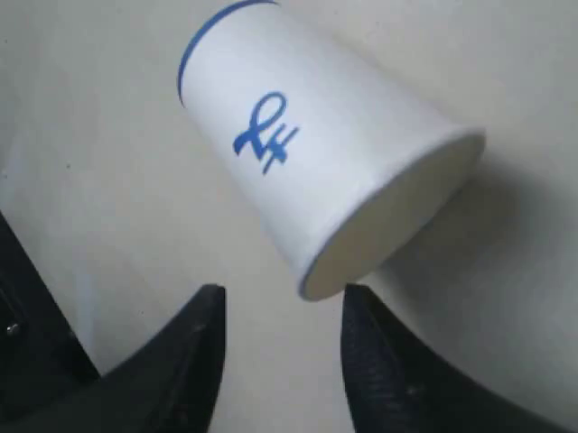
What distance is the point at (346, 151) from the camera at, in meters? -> Looks like 0.100 meters.
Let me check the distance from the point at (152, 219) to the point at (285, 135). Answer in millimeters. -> It comes to 174 millimeters.
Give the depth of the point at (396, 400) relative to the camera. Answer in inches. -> Maybe 2.9 inches.
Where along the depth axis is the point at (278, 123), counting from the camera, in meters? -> About 0.111 meters from the camera.
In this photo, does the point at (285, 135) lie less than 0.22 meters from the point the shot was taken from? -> yes
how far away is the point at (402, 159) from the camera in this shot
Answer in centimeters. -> Looks like 9.6 centimeters.
